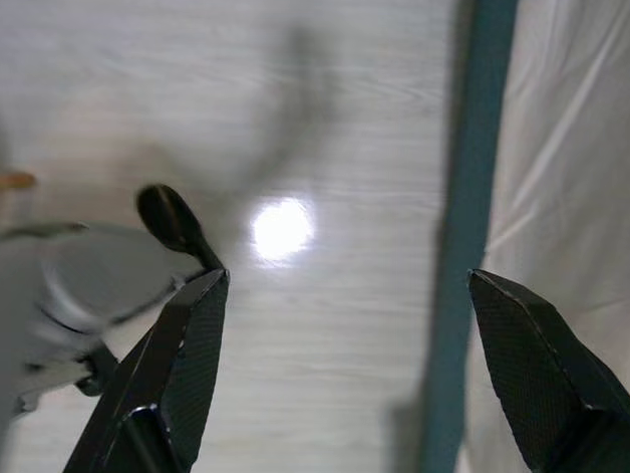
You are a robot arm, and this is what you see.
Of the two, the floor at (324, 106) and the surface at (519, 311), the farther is the floor at (324, 106).
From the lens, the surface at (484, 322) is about 105 millimeters away.
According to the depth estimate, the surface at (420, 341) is 687 millimeters from the camera.
